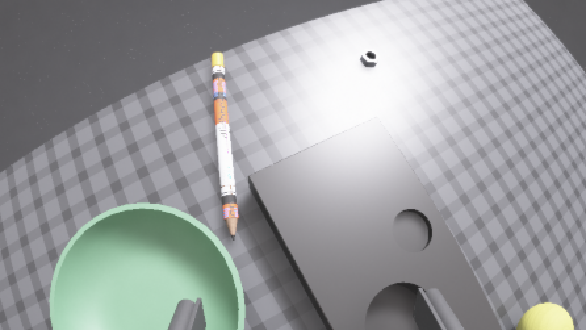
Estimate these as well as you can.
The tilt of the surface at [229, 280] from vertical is 33°.
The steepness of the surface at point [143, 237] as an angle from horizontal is 39°.
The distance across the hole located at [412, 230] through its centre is 0.025 m.
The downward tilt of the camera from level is 66°.
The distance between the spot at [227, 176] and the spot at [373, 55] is 0.142 m.
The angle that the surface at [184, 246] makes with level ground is 39°.
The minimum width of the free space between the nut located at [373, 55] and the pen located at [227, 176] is 0.099 m.
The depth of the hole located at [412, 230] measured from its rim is 0.005 m.
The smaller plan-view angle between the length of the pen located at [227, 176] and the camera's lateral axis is 81°.
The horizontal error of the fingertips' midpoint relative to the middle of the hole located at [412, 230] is 0.073 m.
